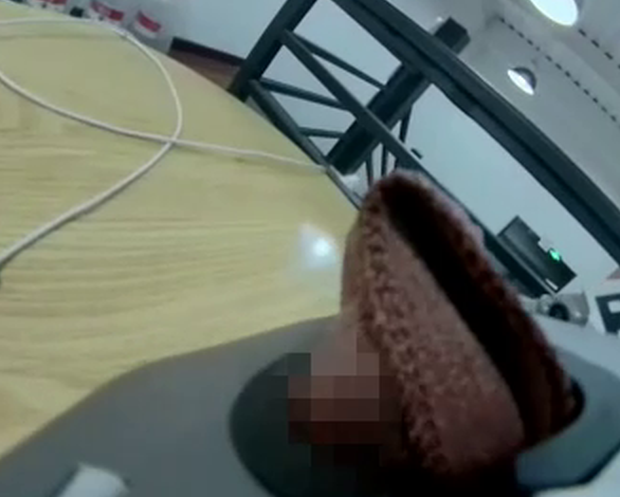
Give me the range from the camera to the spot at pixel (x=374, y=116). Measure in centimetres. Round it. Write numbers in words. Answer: fifty-eight centimetres
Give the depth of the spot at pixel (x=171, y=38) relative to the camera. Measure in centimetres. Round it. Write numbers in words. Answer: one hundred fifty-nine centimetres
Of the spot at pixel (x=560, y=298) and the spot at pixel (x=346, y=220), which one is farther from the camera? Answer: the spot at pixel (x=346, y=220)
